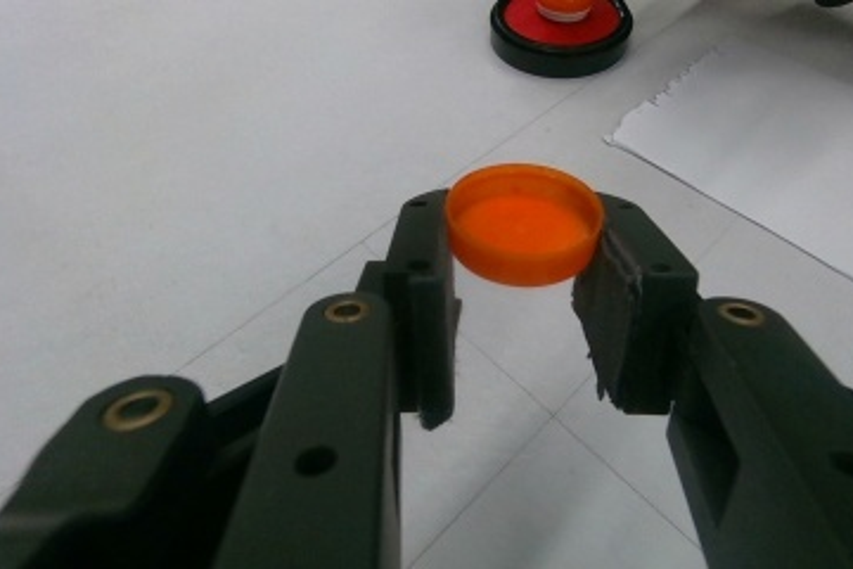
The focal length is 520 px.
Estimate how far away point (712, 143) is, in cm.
21.4
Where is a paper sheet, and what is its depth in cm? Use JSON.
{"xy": [837, 167], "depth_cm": 20.6}
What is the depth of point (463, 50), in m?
0.255
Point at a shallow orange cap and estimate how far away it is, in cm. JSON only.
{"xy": [524, 212], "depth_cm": 11.0}
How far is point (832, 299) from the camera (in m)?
0.171
